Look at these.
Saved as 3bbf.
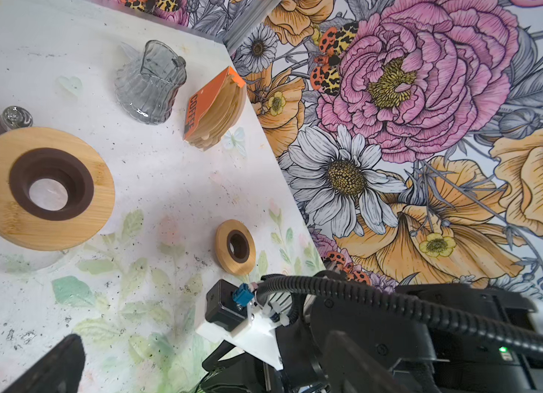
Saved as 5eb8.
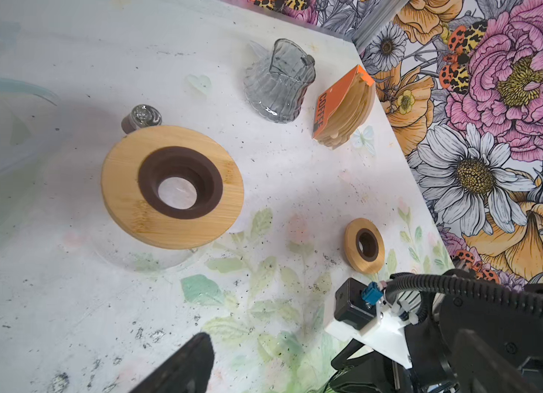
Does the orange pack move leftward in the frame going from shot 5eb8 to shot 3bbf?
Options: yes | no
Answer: yes
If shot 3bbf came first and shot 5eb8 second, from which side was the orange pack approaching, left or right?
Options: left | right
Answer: left
